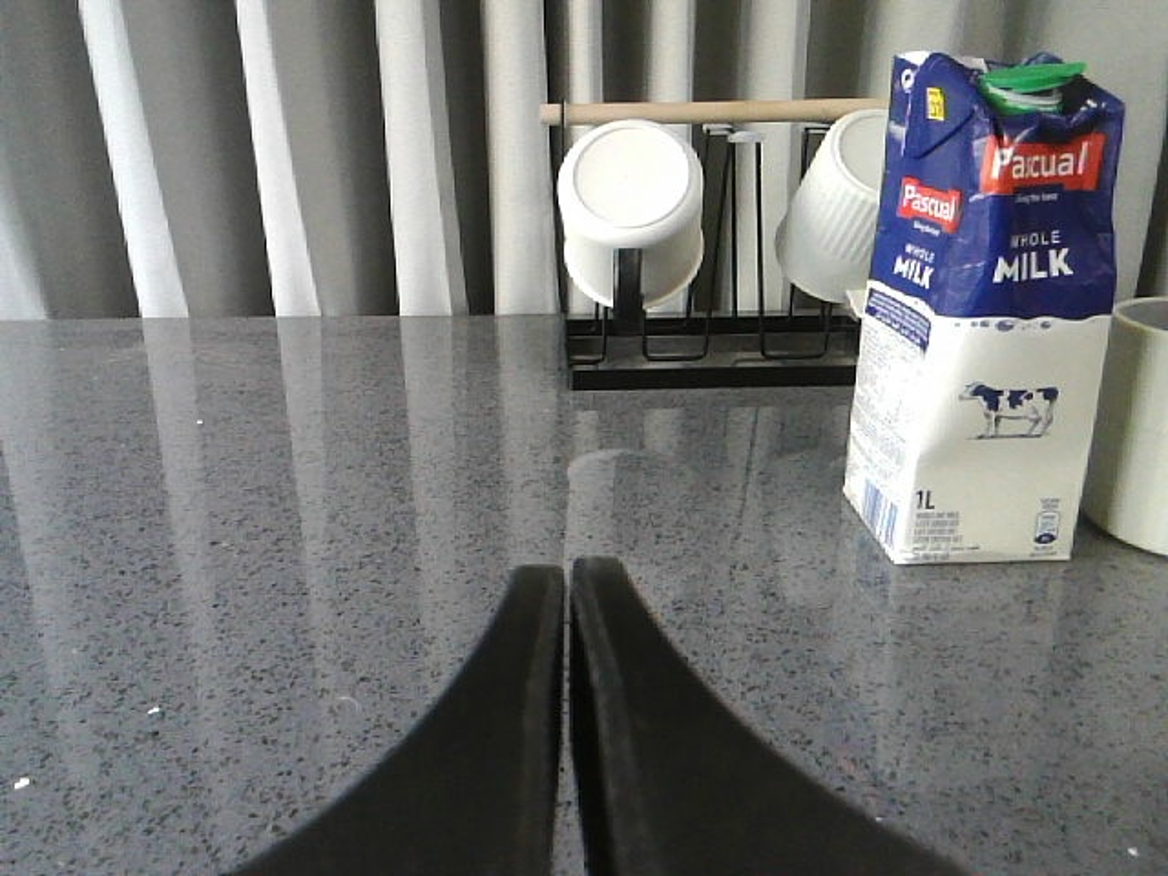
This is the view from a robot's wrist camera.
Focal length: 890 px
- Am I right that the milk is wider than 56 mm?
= Yes
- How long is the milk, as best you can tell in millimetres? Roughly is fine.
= 192
